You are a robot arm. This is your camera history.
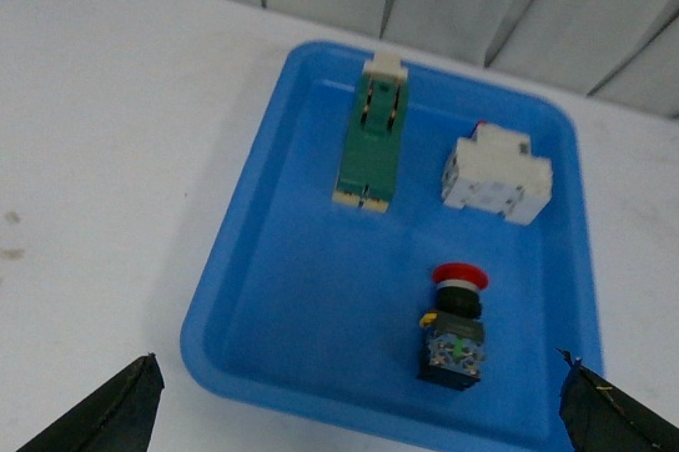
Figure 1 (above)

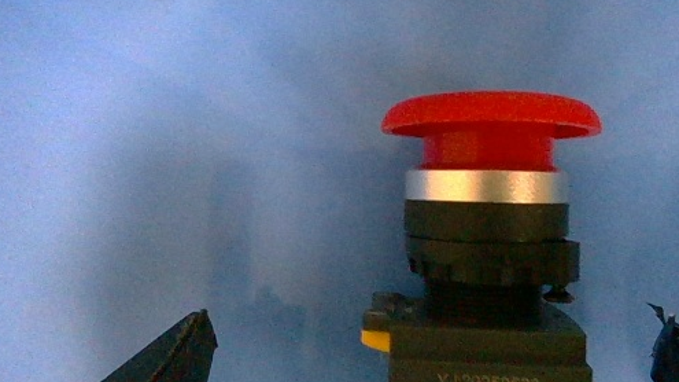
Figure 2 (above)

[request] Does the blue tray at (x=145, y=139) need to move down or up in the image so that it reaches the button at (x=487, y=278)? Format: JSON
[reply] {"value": "down"}
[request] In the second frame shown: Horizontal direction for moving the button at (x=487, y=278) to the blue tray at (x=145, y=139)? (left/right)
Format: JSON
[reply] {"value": "left"}
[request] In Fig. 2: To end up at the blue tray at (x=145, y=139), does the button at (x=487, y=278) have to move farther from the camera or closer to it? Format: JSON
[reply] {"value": "farther"}
